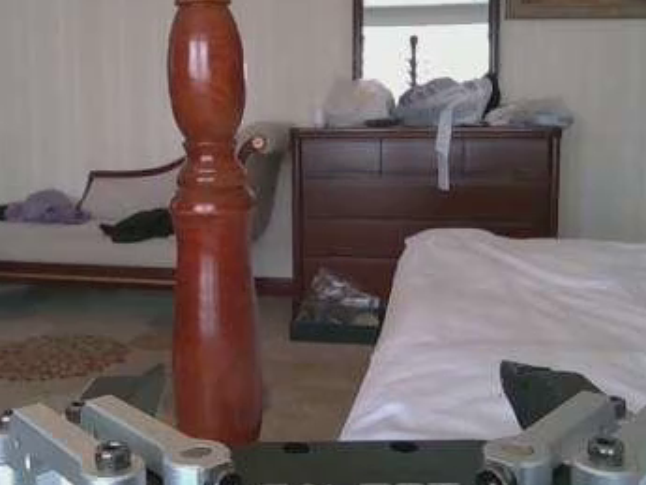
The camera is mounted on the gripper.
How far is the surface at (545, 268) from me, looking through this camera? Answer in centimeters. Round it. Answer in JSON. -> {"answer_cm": 144}
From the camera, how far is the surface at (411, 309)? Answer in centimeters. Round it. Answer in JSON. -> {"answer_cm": 113}
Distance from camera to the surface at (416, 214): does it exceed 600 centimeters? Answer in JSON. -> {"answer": false}
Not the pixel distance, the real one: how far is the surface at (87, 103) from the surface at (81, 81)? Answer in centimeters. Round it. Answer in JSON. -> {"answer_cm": 13}
